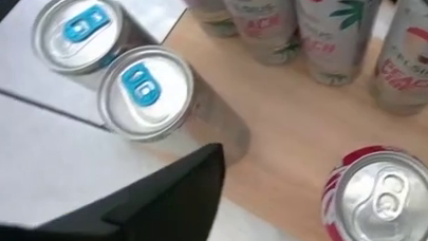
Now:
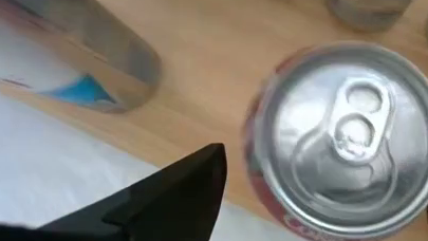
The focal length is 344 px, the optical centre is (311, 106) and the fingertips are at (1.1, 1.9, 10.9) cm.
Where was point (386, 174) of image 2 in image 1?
[405, 226]
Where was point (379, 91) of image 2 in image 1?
[402, 180]
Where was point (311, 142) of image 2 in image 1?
[362, 207]
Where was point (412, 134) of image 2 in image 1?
[421, 203]
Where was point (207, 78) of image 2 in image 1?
[283, 146]
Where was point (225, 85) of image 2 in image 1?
[296, 151]
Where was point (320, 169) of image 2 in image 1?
[367, 223]
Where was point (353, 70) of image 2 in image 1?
[388, 167]
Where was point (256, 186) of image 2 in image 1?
[329, 231]
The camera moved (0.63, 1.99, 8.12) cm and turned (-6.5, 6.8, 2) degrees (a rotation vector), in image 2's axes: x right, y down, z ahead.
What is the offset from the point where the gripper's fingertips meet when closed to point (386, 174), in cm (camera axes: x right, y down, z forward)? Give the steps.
In image 1: (405, 226)
Lens distortion: small
Without the rotation = (405, 226) rotated by (6.5, -6.8, -2) degrees = (363, 179)
Disparity in x = 363 - 386 = -23 px
Pixels from centre = 363 - 311 = 52 px
Depth = (focal length · move right - pixels from centre · move ahead) / disparity = (344 · 0.63 - 52 · 8.12) / (-23) = (216.72 - 422.24) / (-23) = -205.52 / (-23) = 8.9 cm
Right of the camera = (x - centre x) · depth / focal length = (386 - 311) · 8.9 / 344 = 1.9 cm
Down from the camera = (y - centre y) · depth / focal length = (174 - 106) · 8.9 / 344 = 1.8 cm
Offset = (right, down, depth) - fingertips = (1.9, 1.8, 8.9) - (1.1, 1.9, 10.9) = (0.8, -0.1, -2.0) cm
Between the fingers? yes
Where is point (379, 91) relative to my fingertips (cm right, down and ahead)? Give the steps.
In image 1: (402, 180)
Lens distortion: small
Without the rotation = (402, 180) rotated by (6.5, -6.8, -2) degrees = (360, 136)
Disparity in y = 136 - 91 = 45 px
Pixels from centre = 136 - 106 = 30 px
Depth = (focal length · move down - pixels from centre · move ahead) / disparity = (344 · 1.99 - 30 · 8.12) / 45 = (684.56 - 243.6) / 45 = 440.96 / 45 = 9.8 cm
Right of the camera = (x - centre x) · depth / focal length = (379 - 311) · 9.8 / 344 = 1.9 cm
Down from the camera = (y - centre y) · depth / focal length = (91 - 106) · 9.8 / 344 = -0.4 cm
Offset = (right, down, depth) - fingertips = (1.9, -0.4, 9.8) - (1.1, 1.9, 10.9) = (0.8, -2.3, -1.1) cm
Between the fingers? no
